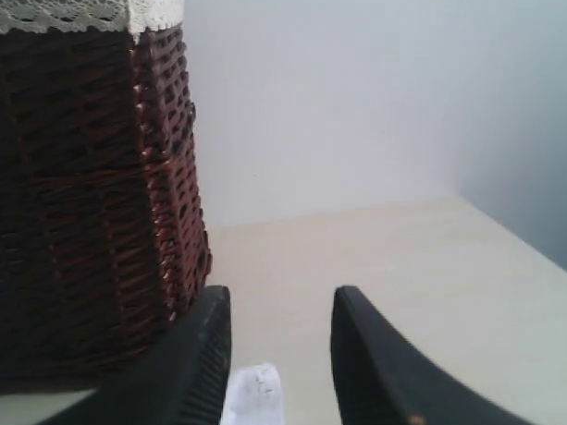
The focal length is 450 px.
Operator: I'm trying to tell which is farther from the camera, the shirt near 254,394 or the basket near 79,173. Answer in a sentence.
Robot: Ranking the shirt near 254,394 and the basket near 79,173 by depth, the farther comes out as the shirt.
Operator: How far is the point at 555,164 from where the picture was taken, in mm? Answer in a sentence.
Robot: Measured from the camera, the point at 555,164 is 724 mm away.
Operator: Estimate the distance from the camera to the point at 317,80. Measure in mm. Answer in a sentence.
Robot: The point at 317,80 is at a depth of 597 mm.
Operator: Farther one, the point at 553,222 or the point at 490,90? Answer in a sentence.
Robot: Seen from the camera, of the point at 553,222 and the point at 490,90 the further one is the point at 553,222.
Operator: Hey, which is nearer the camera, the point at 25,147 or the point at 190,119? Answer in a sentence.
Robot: Measured from the camera, the closer of the point at 25,147 and the point at 190,119 is the point at 25,147.
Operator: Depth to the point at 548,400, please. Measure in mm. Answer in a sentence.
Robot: The distance between the lens and the point at 548,400 is 381 mm.
